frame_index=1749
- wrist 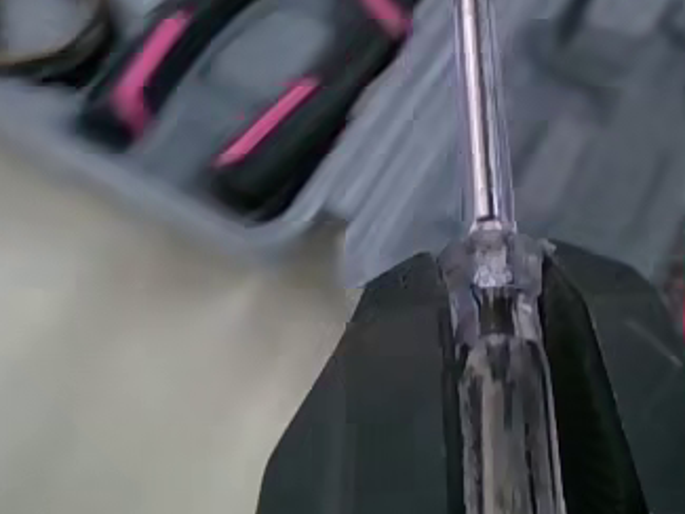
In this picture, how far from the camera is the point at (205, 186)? 175 millimeters
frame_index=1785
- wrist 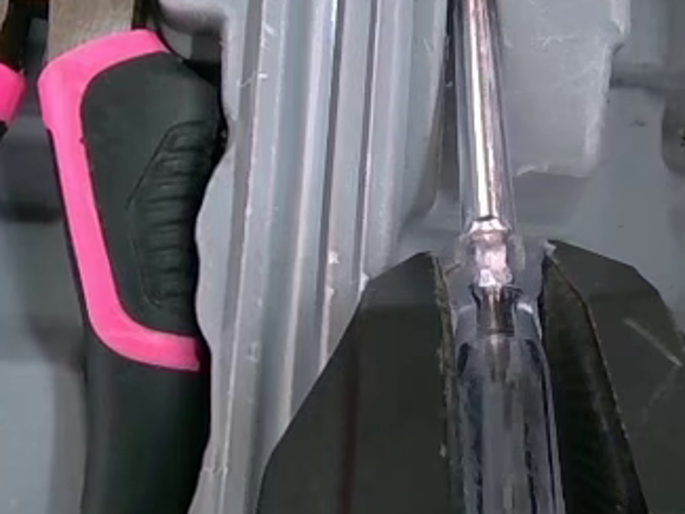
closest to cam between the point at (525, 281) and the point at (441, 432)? The point at (441, 432)
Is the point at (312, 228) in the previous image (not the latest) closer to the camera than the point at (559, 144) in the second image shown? Nope
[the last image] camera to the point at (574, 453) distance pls 76 millimeters
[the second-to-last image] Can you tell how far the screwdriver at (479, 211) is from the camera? 102 millimeters
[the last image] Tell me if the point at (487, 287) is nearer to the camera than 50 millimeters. Nope
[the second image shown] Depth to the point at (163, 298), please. 99 millimeters
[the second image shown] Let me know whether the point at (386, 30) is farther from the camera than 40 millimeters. Yep
